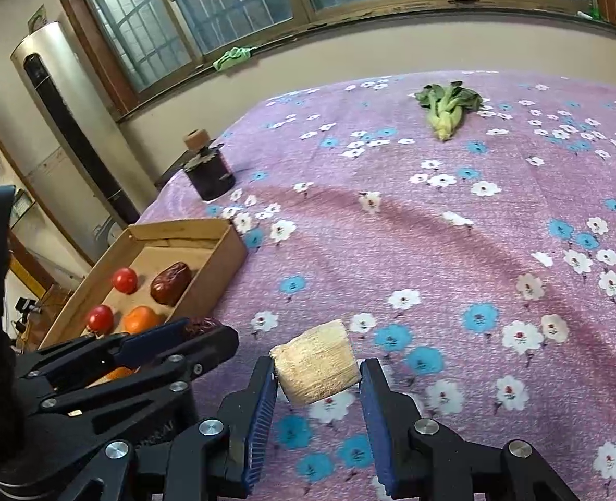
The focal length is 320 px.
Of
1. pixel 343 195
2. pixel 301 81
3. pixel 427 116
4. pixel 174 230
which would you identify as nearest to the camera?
pixel 343 195

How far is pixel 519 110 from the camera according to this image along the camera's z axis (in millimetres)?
348

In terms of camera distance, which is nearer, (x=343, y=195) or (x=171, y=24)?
(x=343, y=195)

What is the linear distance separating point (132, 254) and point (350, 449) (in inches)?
14.51

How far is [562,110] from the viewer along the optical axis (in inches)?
12.75

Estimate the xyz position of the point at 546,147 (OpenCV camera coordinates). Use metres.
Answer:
(0.263, -0.124, 0.273)

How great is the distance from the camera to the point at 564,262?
175 millimetres

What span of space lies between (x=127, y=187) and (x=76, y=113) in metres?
0.591

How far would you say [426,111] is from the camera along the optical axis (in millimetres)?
412

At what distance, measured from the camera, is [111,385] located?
0.099 metres

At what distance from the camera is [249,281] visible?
0.902ft

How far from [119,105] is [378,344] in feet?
7.263

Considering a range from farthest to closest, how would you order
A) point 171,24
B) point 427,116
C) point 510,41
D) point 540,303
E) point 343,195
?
point 171,24
point 510,41
point 427,116
point 343,195
point 540,303

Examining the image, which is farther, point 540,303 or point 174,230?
point 174,230

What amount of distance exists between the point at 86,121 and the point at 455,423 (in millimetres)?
2054

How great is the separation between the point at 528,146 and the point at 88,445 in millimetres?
415

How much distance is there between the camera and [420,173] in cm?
30.4

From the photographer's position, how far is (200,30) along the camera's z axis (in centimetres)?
140.8

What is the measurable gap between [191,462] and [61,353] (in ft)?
0.436

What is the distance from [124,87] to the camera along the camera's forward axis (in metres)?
1.657

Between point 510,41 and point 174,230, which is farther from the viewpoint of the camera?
point 510,41

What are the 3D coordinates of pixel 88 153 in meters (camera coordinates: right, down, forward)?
(-1.261, -0.593, 1.481)

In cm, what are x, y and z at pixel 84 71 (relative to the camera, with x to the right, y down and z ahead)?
(-133.3, -112.1, 135.9)
